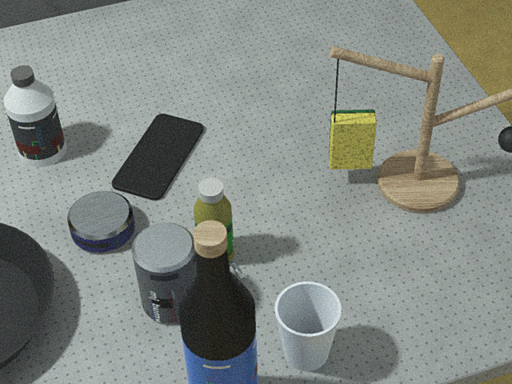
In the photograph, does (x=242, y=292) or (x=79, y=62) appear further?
(x=79, y=62)

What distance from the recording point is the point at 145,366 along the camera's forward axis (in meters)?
1.070

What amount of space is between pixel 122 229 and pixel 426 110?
41.5 cm

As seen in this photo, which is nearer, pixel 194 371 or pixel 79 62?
pixel 194 371

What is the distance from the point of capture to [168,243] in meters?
1.053

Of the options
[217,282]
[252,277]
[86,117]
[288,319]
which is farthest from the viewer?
[86,117]

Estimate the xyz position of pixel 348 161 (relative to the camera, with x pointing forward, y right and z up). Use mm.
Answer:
(1218, 123, 41)

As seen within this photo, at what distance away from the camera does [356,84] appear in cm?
140.1

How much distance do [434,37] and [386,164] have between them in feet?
1.042

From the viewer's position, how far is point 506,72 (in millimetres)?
2680

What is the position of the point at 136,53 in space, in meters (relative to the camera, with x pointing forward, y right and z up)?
(1.464, -0.192, 0.223)

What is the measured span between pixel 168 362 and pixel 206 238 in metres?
0.314

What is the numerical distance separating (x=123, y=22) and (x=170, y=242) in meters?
0.589

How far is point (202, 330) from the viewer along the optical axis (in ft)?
2.854

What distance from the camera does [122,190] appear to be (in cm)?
125.6

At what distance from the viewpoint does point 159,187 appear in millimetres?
1252

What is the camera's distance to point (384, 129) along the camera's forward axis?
1.333 meters
